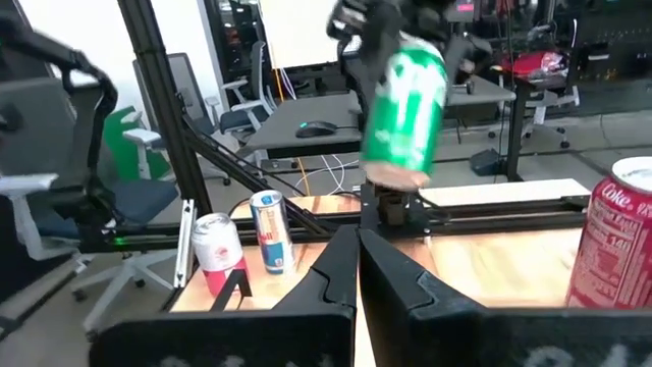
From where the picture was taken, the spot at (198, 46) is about 298.6 centimeters away.
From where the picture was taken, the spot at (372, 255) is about 8.3 centimeters away.
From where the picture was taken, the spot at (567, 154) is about 267.3 centimeters away.
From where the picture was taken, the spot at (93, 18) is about 246.9 centimeters away.
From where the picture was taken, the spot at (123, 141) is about 188.7 centimeters away.
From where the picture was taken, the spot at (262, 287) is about 52.6 centimeters away.
